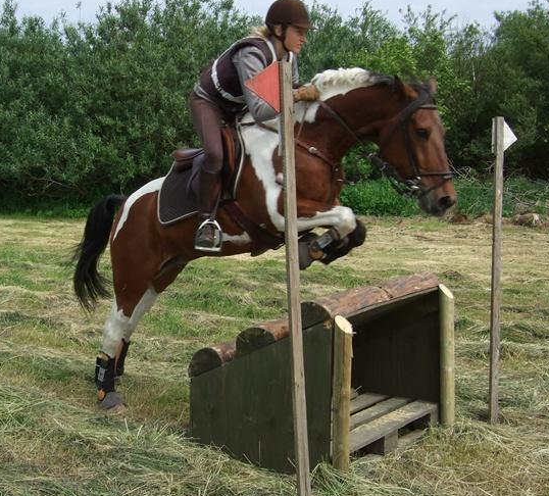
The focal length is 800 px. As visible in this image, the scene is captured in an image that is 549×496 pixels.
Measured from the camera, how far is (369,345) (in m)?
5.00

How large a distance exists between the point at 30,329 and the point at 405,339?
3493 mm

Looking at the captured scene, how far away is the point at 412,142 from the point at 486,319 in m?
3.56

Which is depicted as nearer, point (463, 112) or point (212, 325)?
point (212, 325)

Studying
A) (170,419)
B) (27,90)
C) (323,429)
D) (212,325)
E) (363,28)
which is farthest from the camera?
(363,28)

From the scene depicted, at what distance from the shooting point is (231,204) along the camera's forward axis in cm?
441

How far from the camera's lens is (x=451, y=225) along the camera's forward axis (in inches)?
576

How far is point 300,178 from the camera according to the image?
4146 millimetres

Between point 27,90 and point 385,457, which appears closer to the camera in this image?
point 385,457

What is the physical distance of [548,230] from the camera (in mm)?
13793

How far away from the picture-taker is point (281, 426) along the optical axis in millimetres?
3784

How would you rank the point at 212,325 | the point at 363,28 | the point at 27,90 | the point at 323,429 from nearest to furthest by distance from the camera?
the point at 323,429
the point at 212,325
the point at 27,90
the point at 363,28

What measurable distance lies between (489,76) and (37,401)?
18.9 m

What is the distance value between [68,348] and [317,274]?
389cm

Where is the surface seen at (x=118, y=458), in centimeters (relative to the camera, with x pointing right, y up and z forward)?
(-75, -101, 384)

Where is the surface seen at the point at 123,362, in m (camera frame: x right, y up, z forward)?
(-1.02, -0.78, 5.42)

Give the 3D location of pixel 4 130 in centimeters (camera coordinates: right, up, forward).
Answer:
(-660, 288, 1928)

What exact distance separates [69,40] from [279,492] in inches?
737

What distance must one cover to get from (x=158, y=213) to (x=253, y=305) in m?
3.21

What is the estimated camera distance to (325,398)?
363 centimetres

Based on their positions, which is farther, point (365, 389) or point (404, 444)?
point (365, 389)

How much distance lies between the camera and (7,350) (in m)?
5.93

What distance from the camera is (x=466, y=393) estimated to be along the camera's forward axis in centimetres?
518
